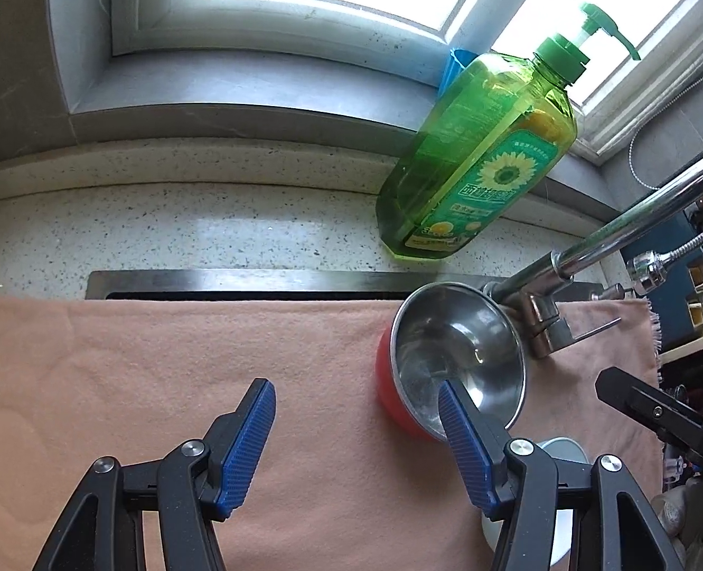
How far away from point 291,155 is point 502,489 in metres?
0.289

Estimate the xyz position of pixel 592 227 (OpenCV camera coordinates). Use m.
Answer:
(0.429, -0.109, 0.457)

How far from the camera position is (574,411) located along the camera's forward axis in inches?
10.92

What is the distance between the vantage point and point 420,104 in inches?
12.26

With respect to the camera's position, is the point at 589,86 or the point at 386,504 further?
the point at 589,86

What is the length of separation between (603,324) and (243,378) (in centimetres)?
44.5

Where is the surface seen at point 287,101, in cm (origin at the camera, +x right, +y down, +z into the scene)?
(-5.6, -16.1, 24.7)

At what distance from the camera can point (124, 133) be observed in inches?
8.46

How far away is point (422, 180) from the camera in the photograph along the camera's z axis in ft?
0.823

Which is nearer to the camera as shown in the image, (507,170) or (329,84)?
(507,170)

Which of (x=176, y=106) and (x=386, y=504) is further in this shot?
(x=176, y=106)

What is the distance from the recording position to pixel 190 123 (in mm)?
231

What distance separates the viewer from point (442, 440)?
0.163 m

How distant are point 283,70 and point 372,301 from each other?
24.0 centimetres

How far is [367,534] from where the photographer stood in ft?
0.570

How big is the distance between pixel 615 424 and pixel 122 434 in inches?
20.73

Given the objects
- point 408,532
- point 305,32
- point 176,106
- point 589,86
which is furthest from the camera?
point 589,86

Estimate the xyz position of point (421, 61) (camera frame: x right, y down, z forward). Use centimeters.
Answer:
(8.1, -26.6, 31.2)

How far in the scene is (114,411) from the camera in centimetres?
15.8

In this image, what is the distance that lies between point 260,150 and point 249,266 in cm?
10.5

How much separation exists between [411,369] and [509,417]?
0.079 m

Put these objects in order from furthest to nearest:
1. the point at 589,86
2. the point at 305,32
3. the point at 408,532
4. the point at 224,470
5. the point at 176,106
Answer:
1. the point at 589,86
2. the point at 305,32
3. the point at 176,106
4. the point at 408,532
5. the point at 224,470

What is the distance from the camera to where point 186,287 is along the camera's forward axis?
238mm
